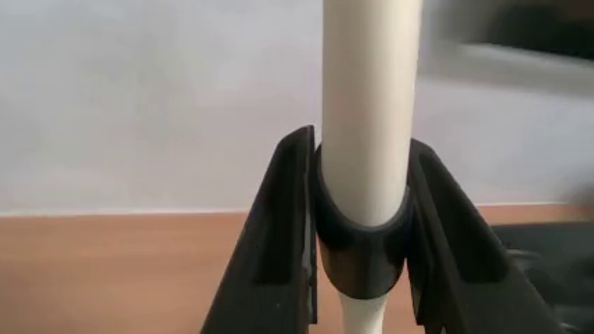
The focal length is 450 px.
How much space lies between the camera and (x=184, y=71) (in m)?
0.648

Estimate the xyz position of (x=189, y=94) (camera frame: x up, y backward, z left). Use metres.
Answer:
(0.105, -0.670, 0.158)

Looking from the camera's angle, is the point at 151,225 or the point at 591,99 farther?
the point at 591,99

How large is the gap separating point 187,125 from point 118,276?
23.8 centimetres

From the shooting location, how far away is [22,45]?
56.8 centimetres

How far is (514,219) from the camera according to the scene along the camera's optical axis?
1067 millimetres

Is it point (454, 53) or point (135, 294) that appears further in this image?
point (454, 53)

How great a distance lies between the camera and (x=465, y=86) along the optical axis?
0.827 metres

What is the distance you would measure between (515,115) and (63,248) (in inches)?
33.99

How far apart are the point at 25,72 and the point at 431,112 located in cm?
64.6

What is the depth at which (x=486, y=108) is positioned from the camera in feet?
2.886

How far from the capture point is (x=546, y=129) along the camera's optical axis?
981 millimetres

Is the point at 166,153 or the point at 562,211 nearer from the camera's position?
the point at 166,153

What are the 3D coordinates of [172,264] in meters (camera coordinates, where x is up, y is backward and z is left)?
(-0.144, -0.680, 0.186)

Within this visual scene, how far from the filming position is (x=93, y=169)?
69.6cm

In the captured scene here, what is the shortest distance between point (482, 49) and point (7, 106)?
0.739 m

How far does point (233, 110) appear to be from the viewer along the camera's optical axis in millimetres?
707
